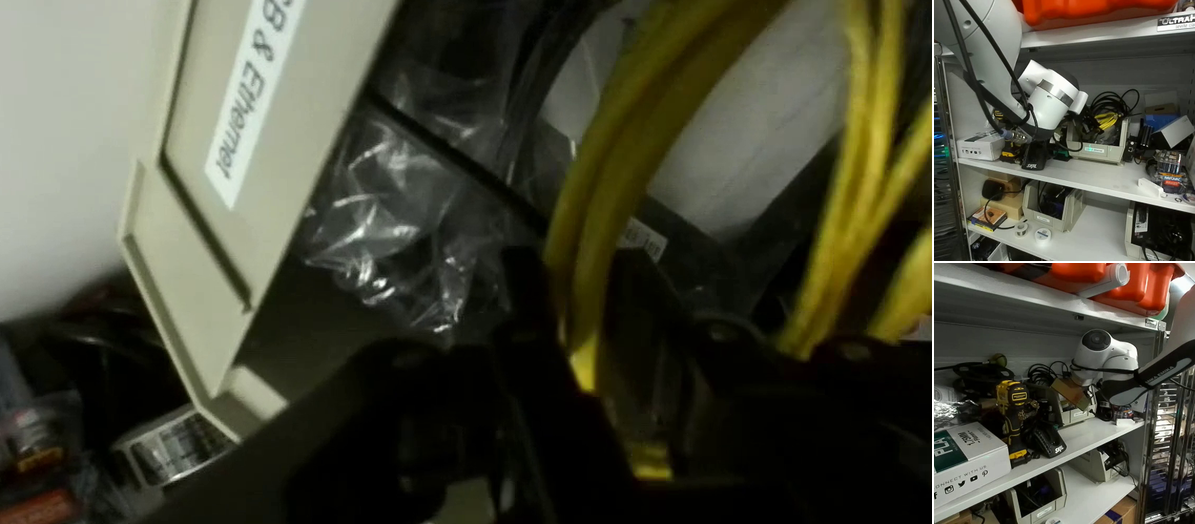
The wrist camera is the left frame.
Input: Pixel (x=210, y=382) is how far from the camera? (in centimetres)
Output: 20.1 cm
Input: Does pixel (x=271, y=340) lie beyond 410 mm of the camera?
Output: no
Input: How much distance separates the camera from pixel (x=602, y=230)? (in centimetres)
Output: 15.5 cm
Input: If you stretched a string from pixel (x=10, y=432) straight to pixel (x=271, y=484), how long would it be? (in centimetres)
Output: 23.0 cm
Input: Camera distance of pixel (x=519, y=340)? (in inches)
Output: 4.9 in
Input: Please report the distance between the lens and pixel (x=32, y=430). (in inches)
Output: 10.7 in
